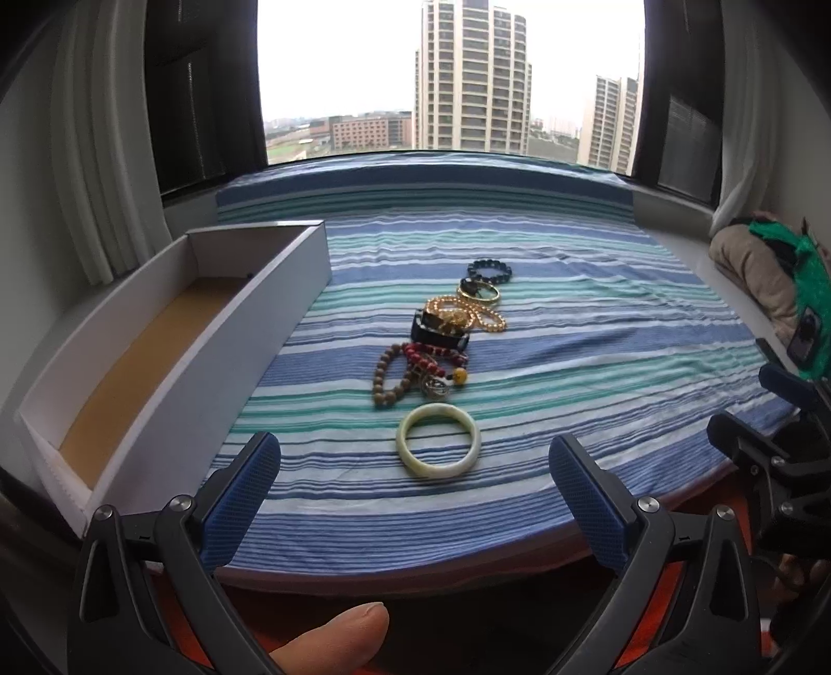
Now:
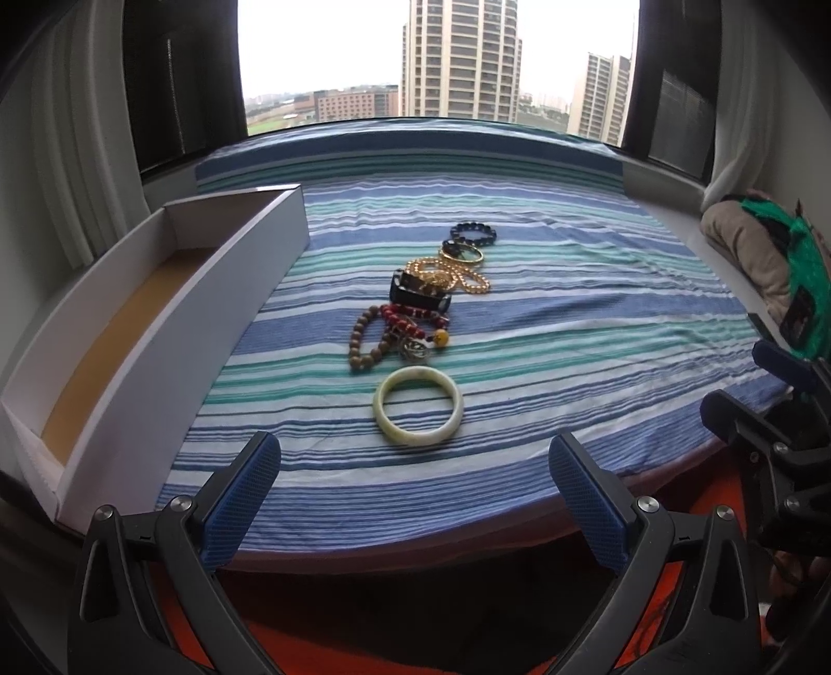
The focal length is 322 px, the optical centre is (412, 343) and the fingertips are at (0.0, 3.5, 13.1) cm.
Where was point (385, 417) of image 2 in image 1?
[407, 450]
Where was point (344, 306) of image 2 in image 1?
[367, 343]
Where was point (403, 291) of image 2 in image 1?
[423, 329]
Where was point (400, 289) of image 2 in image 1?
[421, 328]
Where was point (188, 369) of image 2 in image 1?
[215, 399]
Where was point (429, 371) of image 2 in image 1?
[449, 408]
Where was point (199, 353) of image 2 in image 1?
[225, 383]
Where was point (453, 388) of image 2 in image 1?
[471, 423]
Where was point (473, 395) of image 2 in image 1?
[490, 431]
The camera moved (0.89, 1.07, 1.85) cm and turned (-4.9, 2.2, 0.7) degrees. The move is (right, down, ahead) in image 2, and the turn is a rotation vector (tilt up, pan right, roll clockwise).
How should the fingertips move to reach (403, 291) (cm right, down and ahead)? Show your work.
Same point in image 1: (423, 329)
Lens distortion: too large to triangulate
Depth ≈ 35.1 cm
Right of the camera ≈ -1.1 cm
Down from the camera ≈ -5.8 cm
From the fingertips = (right, down, depth) − fingertips = (-1.1, -5.8, 35.1) − (0.0, 3.5, 13.1) = (-1.1, -9.3, 22.0) cm
Between the fingers? no
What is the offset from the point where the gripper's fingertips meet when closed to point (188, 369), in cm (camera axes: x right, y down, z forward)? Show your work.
Same point in image 1: (215, 399)
Lens distortion: too large to triangulate
Depth ≈ 25.2 cm
Right of the camera ≈ -21.4 cm
Down from the camera ≈ 2.5 cm
From the fingertips = (right, down, depth) − fingertips = (-21.4, 2.5, 25.2) − (0.0, 3.5, 13.1) = (-21.4, -1.0, 12.1) cm
Between the fingers? no
